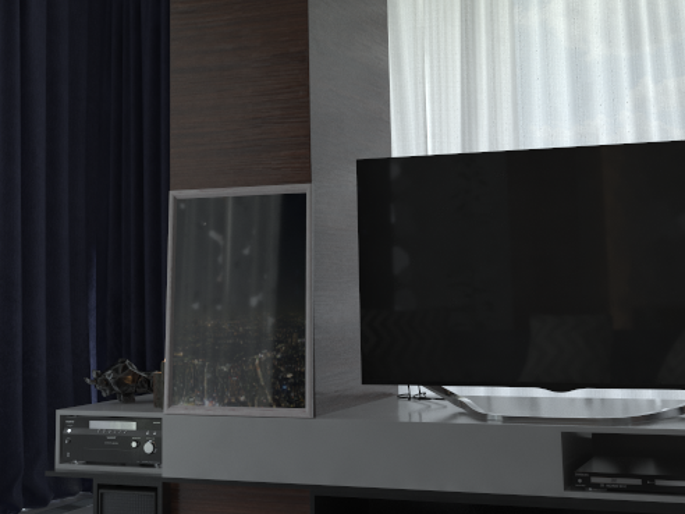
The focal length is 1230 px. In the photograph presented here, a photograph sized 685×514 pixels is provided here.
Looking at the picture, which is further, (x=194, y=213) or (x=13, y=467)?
(x=13, y=467)

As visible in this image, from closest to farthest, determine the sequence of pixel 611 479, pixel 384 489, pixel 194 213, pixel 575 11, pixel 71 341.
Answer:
pixel 611 479 → pixel 384 489 → pixel 194 213 → pixel 575 11 → pixel 71 341

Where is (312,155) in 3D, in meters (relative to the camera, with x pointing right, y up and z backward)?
(-0.09, 0.32, -3.84)

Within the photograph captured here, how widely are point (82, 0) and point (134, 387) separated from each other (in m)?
2.13

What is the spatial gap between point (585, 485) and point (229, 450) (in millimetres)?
1070

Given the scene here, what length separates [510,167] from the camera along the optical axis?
12.3 ft

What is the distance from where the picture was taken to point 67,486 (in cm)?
550

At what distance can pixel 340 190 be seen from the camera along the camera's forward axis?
160 inches

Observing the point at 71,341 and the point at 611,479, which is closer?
the point at 611,479

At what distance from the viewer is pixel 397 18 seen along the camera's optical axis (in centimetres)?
532

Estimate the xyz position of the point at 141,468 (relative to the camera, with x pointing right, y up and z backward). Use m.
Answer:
(-0.64, -0.67, -4.02)

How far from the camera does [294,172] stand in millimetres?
3843

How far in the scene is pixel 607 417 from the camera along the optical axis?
3.55 metres

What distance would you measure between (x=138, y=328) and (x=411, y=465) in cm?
230

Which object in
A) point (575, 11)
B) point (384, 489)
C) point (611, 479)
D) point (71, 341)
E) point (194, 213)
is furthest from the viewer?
point (71, 341)

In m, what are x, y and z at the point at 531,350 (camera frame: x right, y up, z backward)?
(0.55, -0.27, -3.72)

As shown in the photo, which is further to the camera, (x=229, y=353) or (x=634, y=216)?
(x=229, y=353)

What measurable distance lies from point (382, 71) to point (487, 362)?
1.26m

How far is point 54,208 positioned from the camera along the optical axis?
5.41 meters

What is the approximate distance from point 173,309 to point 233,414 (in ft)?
1.27

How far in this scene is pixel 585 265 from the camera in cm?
367

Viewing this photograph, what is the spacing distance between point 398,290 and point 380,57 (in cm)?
103

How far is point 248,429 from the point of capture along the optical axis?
382cm
